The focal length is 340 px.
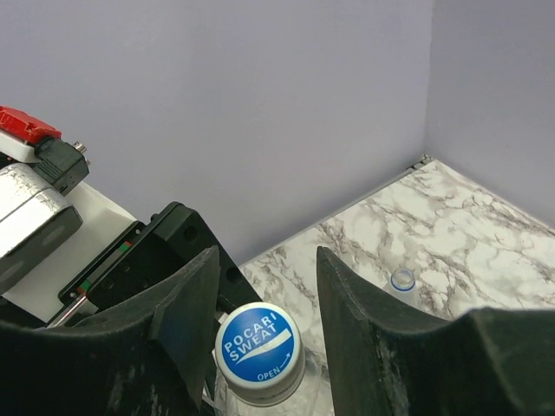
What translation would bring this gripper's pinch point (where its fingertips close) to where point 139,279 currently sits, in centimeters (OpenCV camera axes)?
(-6.2, 1.4, 1.3)

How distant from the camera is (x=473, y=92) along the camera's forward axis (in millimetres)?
697

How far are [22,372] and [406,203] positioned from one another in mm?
844

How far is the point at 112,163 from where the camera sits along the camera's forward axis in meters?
0.56

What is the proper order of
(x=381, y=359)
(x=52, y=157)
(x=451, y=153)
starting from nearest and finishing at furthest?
1. (x=381, y=359)
2. (x=52, y=157)
3. (x=451, y=153)

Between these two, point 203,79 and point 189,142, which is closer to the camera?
point 203,79

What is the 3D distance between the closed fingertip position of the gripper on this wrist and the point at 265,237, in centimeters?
68.5

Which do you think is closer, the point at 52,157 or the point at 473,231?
the point at 52,157

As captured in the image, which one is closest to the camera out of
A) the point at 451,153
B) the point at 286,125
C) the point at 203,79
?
the point at 203,79

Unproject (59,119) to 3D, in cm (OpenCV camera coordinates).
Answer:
(-31.9, -13.2, 48.5)

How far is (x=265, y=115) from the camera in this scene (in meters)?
0.64

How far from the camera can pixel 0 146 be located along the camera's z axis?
0.13 m

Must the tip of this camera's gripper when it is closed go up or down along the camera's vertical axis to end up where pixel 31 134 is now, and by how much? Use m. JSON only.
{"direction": "up", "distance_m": 0.048}

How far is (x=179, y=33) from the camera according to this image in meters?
0.49

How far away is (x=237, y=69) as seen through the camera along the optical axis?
0.56m

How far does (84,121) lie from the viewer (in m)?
0.50

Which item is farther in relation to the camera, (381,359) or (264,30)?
(264,30)

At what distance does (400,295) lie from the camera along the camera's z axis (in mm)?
448

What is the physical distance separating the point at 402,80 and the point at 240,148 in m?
0.40

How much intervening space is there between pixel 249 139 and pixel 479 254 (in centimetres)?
51.6

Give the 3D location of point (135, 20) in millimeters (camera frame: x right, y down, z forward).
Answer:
(-197, -260, 459)

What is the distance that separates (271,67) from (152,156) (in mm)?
258

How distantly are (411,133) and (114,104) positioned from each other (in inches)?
27.10

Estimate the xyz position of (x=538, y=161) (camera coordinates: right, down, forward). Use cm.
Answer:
(49.7, -9.4, 64.5)

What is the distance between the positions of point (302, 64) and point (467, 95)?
0.37 meters

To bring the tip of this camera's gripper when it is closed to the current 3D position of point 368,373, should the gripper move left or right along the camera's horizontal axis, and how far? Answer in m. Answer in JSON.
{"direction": "right", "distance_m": 0.022}

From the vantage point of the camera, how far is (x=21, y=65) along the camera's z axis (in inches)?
16.98
